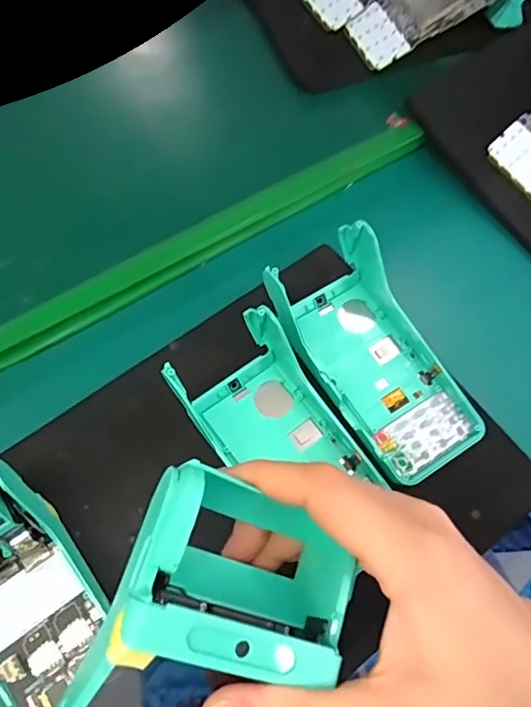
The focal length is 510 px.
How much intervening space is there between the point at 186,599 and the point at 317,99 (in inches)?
17.73

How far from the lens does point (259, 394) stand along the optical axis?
0.35 m

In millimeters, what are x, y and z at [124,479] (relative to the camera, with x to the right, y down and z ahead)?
(-94, 86, 338)

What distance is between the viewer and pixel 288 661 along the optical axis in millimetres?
154

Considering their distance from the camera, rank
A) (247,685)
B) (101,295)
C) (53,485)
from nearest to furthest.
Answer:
1. (247,685)
2. (53,485)
3. (101,295)

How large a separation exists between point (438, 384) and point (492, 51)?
1.084 feet

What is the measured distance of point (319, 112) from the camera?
1.599 feet

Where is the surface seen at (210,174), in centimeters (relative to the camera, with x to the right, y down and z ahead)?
(-12.3, -40.4, 121.2)

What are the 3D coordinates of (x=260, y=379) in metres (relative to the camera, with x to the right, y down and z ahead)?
(-0.003, 0.020, 0.358)

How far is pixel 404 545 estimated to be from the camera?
165 millimetres

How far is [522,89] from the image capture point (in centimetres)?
44.4

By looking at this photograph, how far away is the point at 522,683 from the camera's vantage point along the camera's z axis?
0.520ft

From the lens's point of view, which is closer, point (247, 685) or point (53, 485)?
point (247, 685)

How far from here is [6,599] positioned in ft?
0.98

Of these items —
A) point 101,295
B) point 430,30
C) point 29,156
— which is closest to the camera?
point 101,295

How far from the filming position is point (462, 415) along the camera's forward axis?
345mm

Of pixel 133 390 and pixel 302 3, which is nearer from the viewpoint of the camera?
pixel 133 390

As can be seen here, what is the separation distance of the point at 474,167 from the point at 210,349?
267mm

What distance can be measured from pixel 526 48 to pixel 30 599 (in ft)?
1.91

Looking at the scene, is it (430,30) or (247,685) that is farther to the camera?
(430,30)

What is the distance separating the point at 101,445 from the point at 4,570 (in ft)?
0.30

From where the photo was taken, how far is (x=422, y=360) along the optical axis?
36.2 centimetres

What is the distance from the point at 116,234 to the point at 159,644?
48.02 inches
